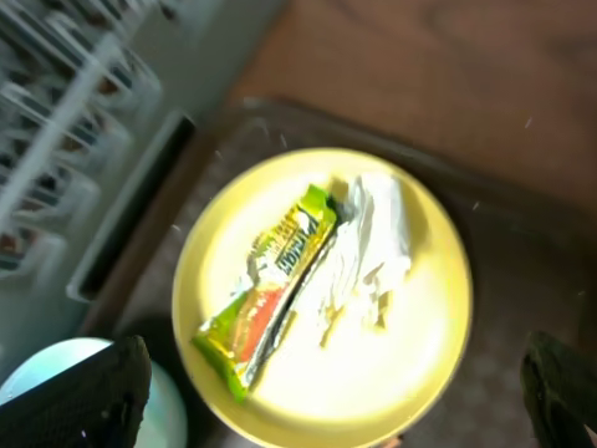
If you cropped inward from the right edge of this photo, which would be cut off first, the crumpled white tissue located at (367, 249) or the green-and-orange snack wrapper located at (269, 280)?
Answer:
The crumpled white tissue
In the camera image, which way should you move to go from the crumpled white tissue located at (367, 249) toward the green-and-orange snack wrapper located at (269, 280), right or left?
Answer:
Left
